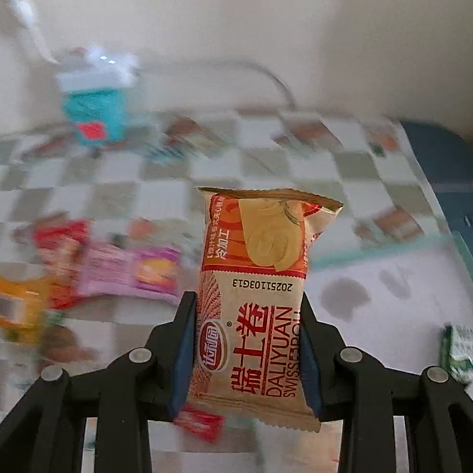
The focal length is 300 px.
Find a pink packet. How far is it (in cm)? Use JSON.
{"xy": [142, 272], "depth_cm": 25.4}
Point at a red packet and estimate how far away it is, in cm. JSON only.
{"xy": [198, 423], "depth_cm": 21.2}
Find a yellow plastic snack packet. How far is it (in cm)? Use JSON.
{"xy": [260, 235], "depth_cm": 10.5}
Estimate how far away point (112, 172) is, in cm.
37.1
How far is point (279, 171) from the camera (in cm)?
37.9
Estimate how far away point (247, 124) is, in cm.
42.9
